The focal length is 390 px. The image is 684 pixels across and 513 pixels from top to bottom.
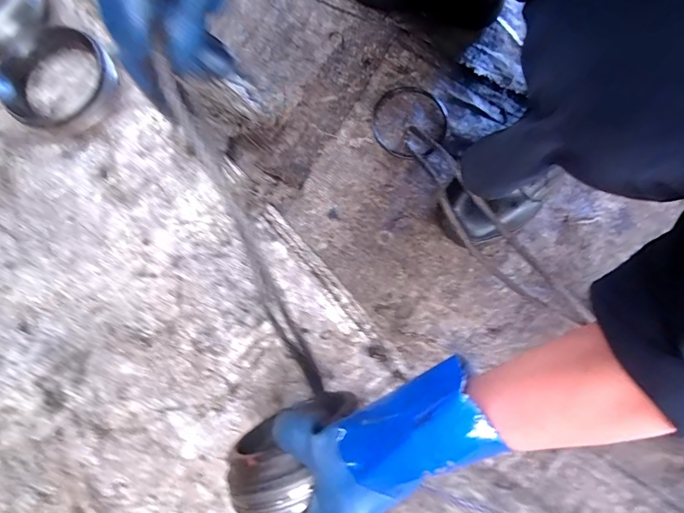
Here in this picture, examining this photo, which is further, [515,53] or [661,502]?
[515,53]

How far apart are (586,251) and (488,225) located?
15.0 centimetres

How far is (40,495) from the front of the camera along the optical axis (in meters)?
0.484

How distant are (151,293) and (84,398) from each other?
0.502 feet

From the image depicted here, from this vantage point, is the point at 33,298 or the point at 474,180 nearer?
the point at 474,180

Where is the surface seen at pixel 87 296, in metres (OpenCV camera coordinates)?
(-0.344, 0.054, 0.533)

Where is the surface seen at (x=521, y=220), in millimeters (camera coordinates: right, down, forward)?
(241, -49, 508)

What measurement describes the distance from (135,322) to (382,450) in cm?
39.4

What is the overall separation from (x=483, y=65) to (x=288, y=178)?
33.9 cm

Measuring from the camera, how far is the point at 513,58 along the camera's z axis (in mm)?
572

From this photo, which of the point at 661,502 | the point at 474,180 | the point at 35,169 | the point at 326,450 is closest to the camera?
the point at 326,450

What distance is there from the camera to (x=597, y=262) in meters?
0.513

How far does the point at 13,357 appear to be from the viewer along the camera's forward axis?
1.714 feet

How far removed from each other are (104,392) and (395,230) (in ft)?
1.428

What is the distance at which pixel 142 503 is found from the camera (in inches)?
18.85

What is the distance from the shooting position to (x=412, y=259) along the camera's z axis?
528mm

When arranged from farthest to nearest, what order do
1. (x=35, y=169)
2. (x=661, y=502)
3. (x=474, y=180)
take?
(x=35, y=169) → (x=661, y=502) → (x=474, y=180)

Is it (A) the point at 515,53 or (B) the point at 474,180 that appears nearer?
(B) the point at 474,180

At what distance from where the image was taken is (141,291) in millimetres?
533

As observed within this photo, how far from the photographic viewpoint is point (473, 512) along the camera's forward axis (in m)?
0.463

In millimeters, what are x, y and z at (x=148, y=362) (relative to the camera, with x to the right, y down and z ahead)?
(-253, 138, 515)

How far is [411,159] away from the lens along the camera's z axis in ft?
1.816

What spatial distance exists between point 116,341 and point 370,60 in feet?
1.758
